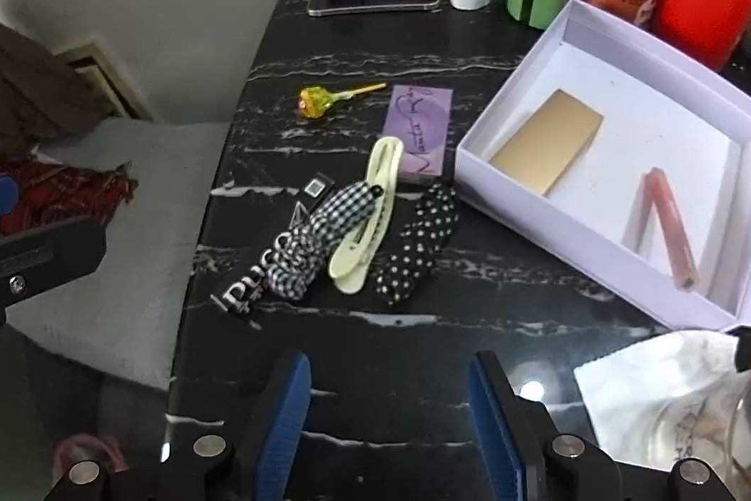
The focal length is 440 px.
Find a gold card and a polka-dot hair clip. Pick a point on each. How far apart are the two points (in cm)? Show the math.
Gold card: at (550, 138), depth ≈ 29.1 cm
Polka-dot hair clip: at (399, 270), depth ≈ 27.8 cm
Offset across the image ≈ 14.2 cm
Depth offset = 29.1 - 27.8 = 1.3 cm
Distance = √(offset across the image² + depth offset²) = √(14.2² + 1.3²) = 14.3 cm
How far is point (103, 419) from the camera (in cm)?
90.4
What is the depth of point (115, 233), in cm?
66.8
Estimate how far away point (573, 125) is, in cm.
29.5
